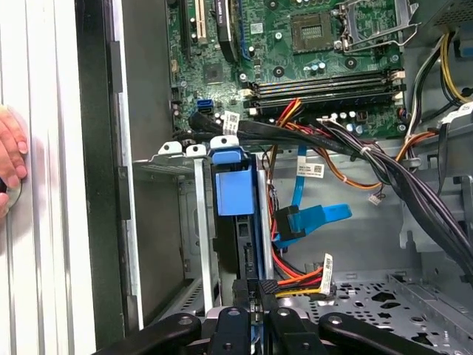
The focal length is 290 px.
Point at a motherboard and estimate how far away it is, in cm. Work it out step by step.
Position in the image: (247, 57)
Edges: (171, 68), (401, 68)
Apparent size = 401 - 171 = 230 px
Physical size ≈ 24.1 cm
Distance from the camera = focal length * physical size / apparent size = 290 * 24.1 / 230 = 30.4 cm
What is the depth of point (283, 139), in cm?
24.7
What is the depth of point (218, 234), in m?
0.181
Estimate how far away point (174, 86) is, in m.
0.327
